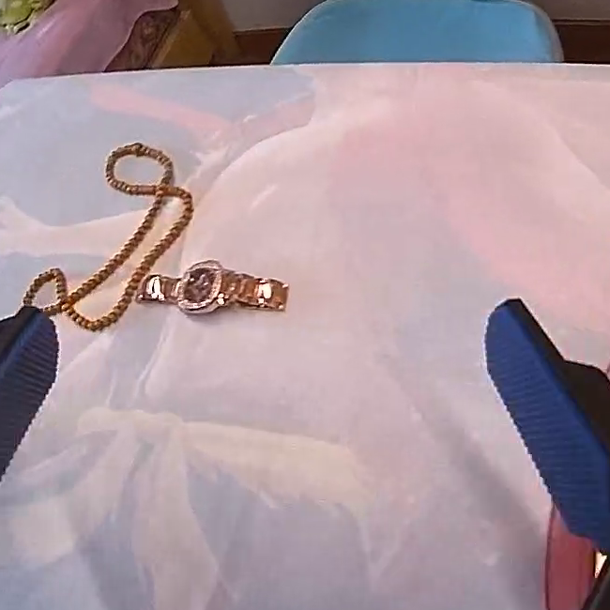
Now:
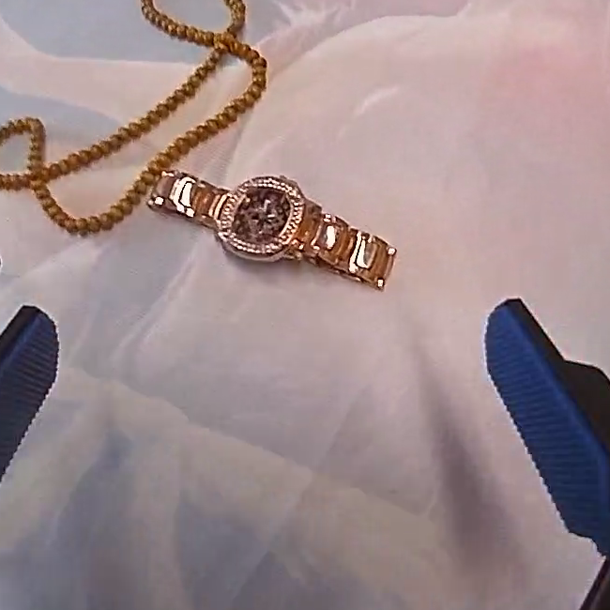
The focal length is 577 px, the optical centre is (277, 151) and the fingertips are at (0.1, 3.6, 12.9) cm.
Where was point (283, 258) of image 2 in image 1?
[217, 307]
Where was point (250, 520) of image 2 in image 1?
[232, 473]
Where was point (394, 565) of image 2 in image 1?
[333, 483]
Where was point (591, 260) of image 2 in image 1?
[424, 255]
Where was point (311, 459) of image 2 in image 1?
[264, 424]
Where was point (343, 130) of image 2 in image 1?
[245, 222]
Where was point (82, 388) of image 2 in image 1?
[115, 419]
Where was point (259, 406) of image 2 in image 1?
[224, 400]
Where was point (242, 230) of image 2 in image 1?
[191, 297]
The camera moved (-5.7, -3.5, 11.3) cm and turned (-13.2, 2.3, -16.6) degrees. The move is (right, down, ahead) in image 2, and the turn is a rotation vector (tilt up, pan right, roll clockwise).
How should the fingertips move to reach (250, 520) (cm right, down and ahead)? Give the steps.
Same point in image 1: (232, 473)
Lens distortion: large, but it mostly cancels out here
With the camera's turn undone = (232, 473) rotated by (13.2, -2.3, 16.6) degrees = (149, 293)
Shift in y = 293 - 520 = -227 px
Pixels from centre = 293 - 151 = 142 px
Depth = (focal length * move down - pixels from centre * move ahead) / shift = (577 * (-3.5) - 142 * 11.3) / (-227) = (-2019.5 - 1604.6) / (-227) = -3624.1 / (-227) = 16.0 cm
Right of the camera ~ -0.9 cm
Down from the camera ~ 12.0 cm
Offset = (right, down, depth) - fingertips = (-0.9, 12.0, 16.0) - (0.1, 3.6, 12.9) = (-1.0, 8.4, 3.1) cm
If I closed now, would that point be between the fingertips? no
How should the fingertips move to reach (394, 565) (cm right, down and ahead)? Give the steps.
Same point in image 1: (333, 483)
Lens distortion: too large to triangulate
Depth ~ 14.1 cm
Right of the camera ~ 3.6 cm
Down from the camera ~ 12.7 cm
Offset = (right, down, depth) - fingertips = (3.6, 12.7, 14.1) - (0.1, 3.6, 12.9) = (3.5, 9.1, 1.2) cm
If I closed now, would that point be between the fingertips? no
